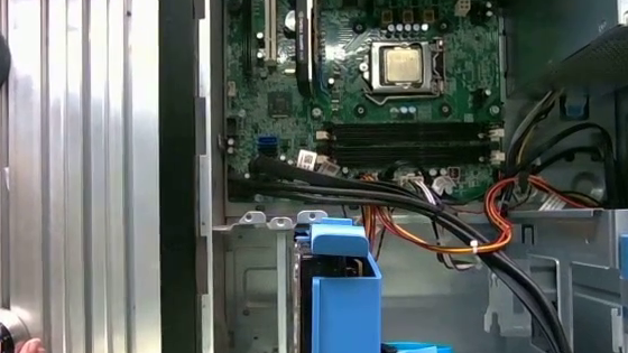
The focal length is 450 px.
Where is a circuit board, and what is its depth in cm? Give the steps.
Position in the image: (363, 55)
Edge pixels: (227, 66), (500, 68)
Size in the image = sqrt((500 - 227)^2 + (68 - 66)^2) = 273 px
Physical size ≈ 24.1 cm
Distance = focal length * physical size / size in the image = 450 * 24.1 / 273 = 39.7 cm
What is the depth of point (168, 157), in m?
0.236
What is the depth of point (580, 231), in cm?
27.8
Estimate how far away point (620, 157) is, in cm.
39.0
